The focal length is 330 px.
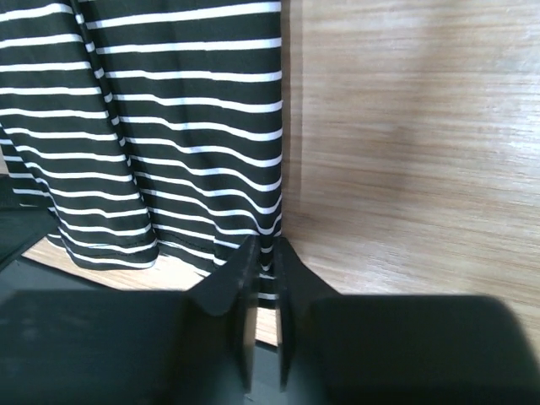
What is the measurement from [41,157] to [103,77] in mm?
64

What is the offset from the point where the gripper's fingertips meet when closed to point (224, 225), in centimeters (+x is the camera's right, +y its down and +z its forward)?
(-1.8, -0.7, -0.2)

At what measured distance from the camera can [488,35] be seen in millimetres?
86

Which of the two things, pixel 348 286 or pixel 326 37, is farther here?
pixel 348 286

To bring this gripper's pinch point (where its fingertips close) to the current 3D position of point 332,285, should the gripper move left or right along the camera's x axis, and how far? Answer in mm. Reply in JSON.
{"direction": "right", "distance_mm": 31}

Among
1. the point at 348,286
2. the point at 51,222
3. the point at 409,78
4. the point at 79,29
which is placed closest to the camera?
the point at 409,78

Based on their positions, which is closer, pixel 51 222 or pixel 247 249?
pixel 247 249

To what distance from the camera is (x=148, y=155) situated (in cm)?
14.9

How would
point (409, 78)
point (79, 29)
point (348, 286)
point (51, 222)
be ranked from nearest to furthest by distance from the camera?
point (409, 78)
point (79, 29)
point (348, 286)
point (51, 222)

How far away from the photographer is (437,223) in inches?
4.60

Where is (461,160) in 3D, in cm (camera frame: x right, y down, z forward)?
(6.0, -1.3, 10.4)

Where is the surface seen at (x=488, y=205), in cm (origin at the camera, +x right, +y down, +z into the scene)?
(7.1, 0.1, 10.7)

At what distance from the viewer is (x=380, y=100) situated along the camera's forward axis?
0.346 feet

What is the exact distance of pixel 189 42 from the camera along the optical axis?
0.365 ft

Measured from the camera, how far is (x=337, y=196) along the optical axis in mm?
128

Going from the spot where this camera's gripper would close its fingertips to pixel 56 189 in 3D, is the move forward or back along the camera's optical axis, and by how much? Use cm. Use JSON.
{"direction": "forward", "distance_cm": 2.0}

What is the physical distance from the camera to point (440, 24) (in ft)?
0.293

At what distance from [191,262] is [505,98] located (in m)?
0.151

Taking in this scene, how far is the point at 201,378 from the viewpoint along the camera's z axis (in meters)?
0.051

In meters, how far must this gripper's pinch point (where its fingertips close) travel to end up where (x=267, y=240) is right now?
0.013

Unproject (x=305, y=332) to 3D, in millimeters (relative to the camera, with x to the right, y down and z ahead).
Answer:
(5, 18, 45)

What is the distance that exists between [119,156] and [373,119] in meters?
0.108

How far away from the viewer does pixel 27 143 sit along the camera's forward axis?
0.168 meters

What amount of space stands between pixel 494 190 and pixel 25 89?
0.193 m

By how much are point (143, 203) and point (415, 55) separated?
131mm

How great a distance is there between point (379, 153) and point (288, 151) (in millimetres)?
34

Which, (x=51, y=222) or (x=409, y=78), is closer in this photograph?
(x=409, y=78)
